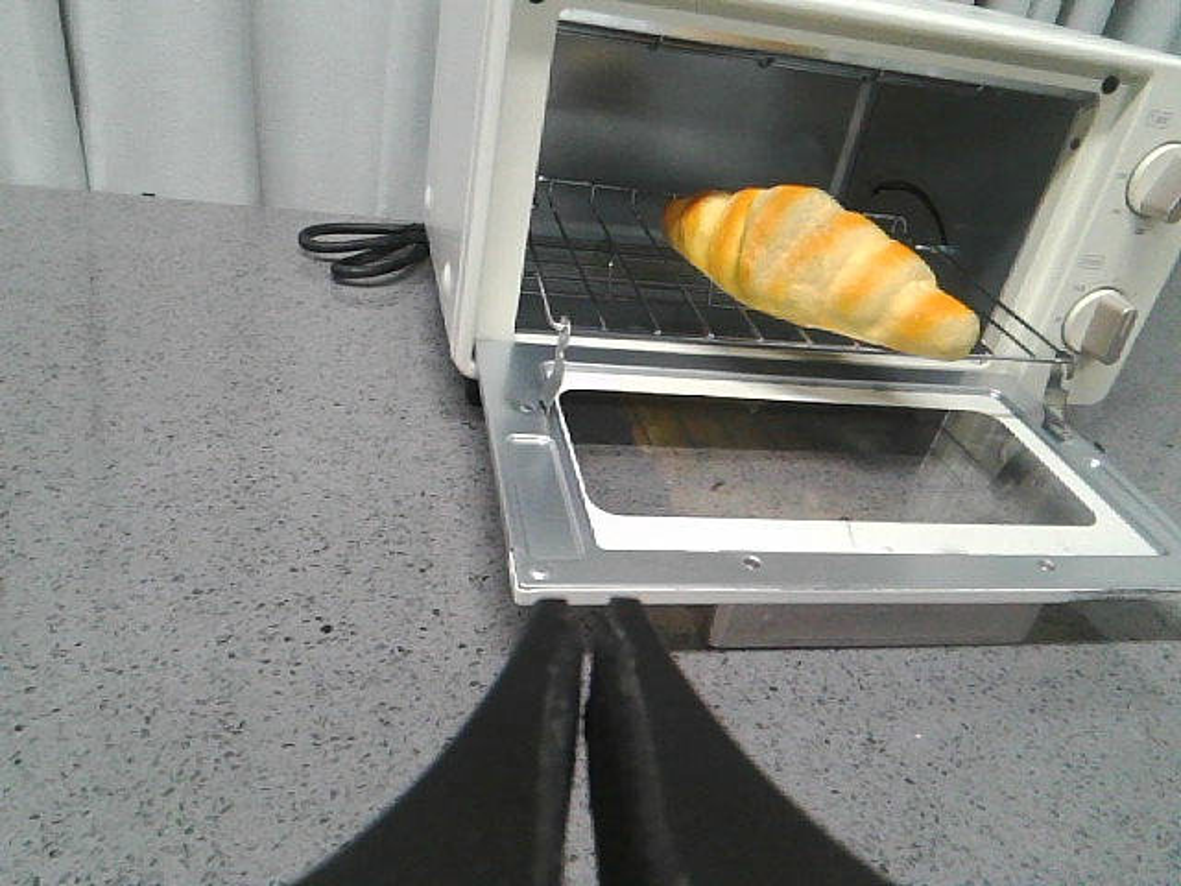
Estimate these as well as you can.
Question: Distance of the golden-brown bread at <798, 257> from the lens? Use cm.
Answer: About 38.6 cm.

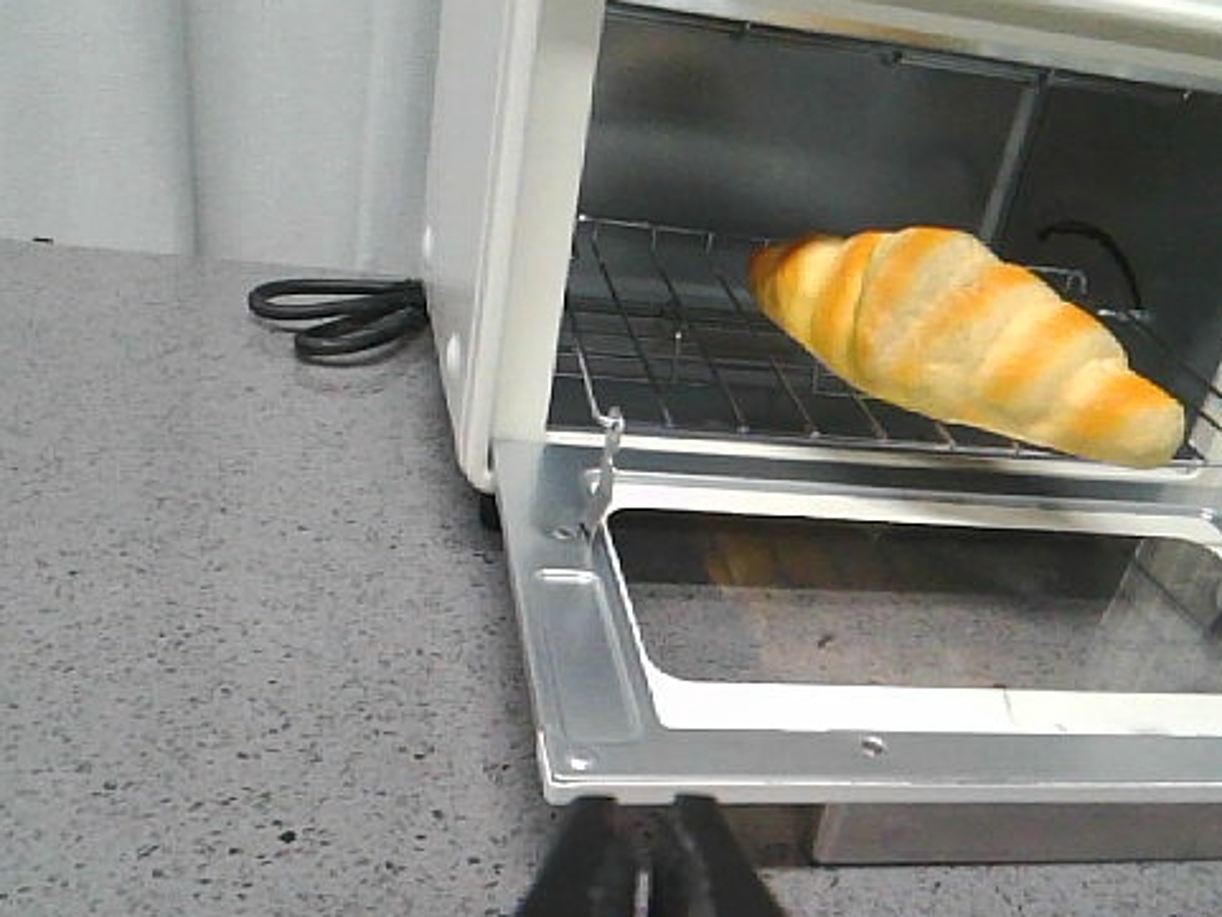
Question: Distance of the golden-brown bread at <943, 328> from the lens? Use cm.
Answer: About 38.5 cm.

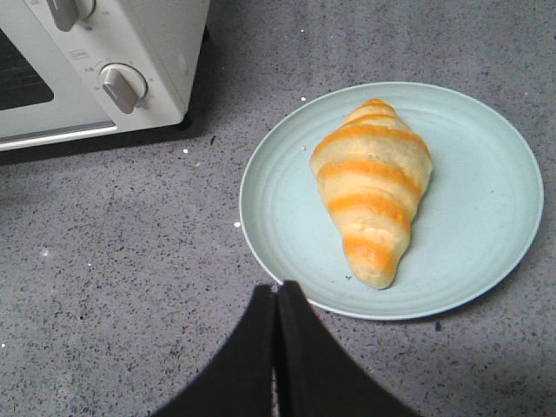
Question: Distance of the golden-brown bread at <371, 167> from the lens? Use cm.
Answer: About 28.0 cm.

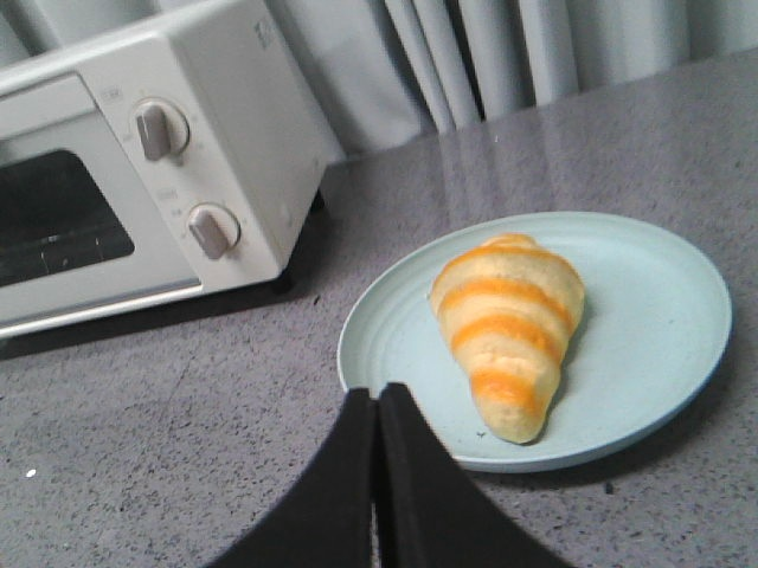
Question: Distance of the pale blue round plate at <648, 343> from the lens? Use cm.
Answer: About 29.5 cm.

